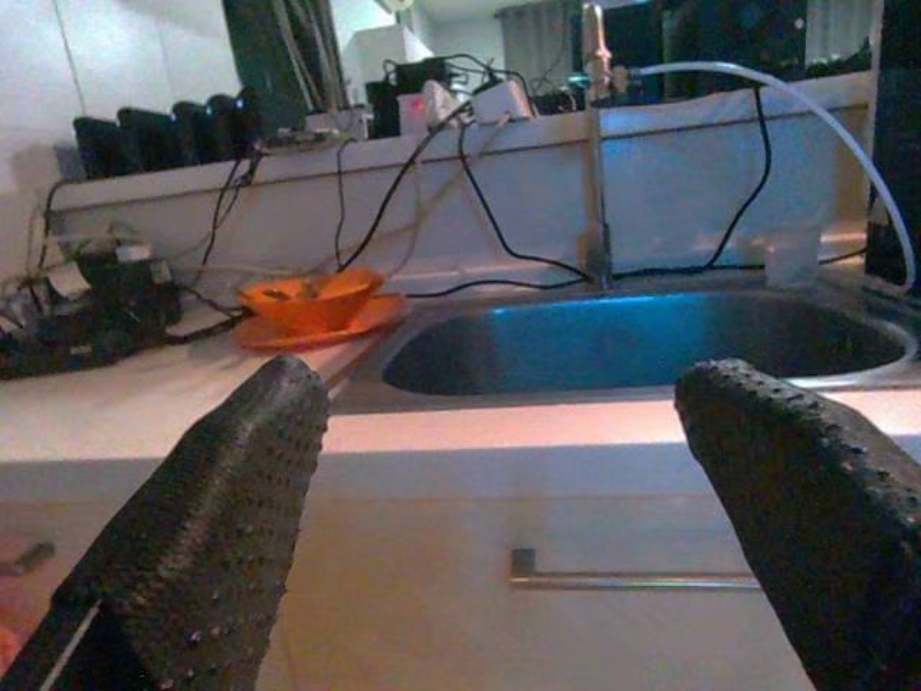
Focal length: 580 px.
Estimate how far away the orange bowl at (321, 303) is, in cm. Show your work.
Real size ≈ 13.1 cm
Opposite edges: (256, 313), (370, 296)
Size in the image = √((370 - 256)² + (313 - 296)²) = 115 px
Distance from the camera = focal length · real size / size in the image = 580 · 13.1 / 115 = 66.1 cm
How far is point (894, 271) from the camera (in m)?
0.60
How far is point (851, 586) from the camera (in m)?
0.06
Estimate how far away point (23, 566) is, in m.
0.44
